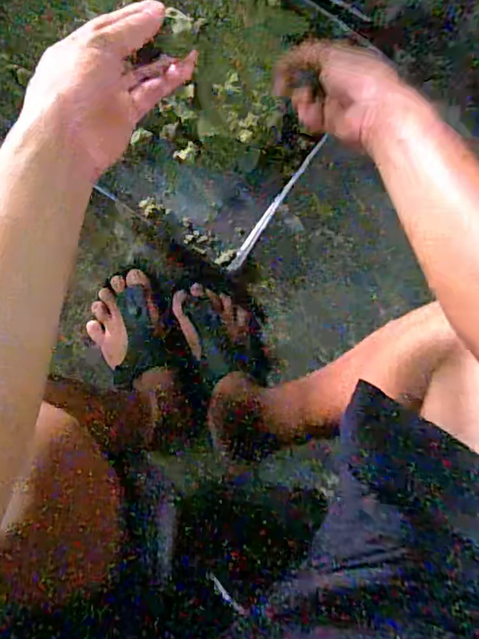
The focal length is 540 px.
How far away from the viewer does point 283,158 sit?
0.739 meters

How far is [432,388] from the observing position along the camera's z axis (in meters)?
0.481

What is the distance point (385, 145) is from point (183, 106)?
1.217 ft

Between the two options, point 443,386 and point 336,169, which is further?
point 336,169

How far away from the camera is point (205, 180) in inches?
29.61

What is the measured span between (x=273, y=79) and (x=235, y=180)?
0.149m

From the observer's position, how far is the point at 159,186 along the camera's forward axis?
0.743m

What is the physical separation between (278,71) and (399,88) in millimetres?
326

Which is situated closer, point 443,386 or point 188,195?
point 443,386

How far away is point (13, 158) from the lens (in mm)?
272

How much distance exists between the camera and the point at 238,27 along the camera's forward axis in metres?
0.710

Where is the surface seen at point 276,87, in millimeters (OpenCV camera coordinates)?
(52, -322, 710)

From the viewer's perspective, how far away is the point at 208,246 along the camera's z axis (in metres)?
0.768

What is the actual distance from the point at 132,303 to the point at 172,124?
258mm

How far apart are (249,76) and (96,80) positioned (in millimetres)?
472

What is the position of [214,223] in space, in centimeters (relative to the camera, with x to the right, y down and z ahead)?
(-3.7, -14.3, 76.5)

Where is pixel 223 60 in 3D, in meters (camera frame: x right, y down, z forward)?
(-0.020, -0.365, 0.705)

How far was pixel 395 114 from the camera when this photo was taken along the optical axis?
43.1 cm

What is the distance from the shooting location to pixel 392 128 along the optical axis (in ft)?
1.427

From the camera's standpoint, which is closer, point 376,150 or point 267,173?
point 376,150

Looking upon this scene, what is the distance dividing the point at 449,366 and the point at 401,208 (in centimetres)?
13.2
